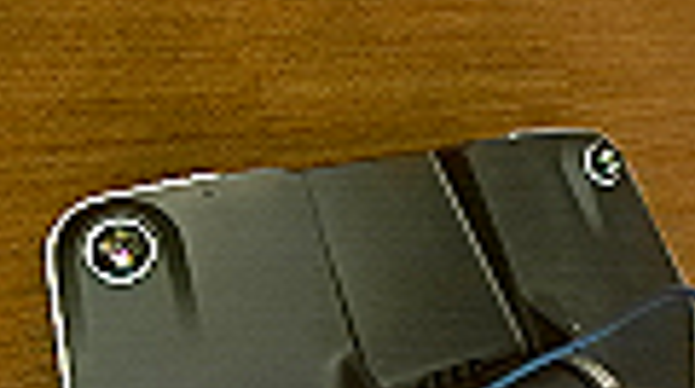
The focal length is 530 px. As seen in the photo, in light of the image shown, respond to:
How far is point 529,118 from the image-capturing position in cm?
91.4

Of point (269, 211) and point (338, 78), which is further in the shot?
point (338, 78)

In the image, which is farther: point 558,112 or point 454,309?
point 558,112

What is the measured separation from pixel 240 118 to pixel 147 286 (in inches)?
17.13

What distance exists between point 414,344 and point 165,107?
0.534 m

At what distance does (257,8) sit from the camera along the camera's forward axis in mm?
881

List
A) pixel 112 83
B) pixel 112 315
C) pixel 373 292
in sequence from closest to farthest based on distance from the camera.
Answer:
pixel 112 315
pixel 373 292
pixel 112 83

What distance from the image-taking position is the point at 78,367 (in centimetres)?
40.8

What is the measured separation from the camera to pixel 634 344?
0.559 metres

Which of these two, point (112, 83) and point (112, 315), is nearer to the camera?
point (112, 315)

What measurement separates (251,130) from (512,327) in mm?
476

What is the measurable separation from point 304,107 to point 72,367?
1.787 ft

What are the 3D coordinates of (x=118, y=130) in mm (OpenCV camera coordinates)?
(-335, -93, 789)

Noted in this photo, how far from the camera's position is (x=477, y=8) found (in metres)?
0.978

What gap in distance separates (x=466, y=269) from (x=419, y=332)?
93mm

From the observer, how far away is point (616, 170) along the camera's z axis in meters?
0.640

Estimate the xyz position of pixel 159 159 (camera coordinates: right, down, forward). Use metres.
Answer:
(-0.277, -0.050, 0.789)

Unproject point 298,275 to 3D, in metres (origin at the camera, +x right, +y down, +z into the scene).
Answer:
(-0.045, 0.075, 0.480)

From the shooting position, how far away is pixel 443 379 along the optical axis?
0.484m

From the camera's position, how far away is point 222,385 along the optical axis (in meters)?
0.430

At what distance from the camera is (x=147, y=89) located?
2.662ft

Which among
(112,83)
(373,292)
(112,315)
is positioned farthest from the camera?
(112,83)

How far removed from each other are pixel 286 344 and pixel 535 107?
711 millimetres
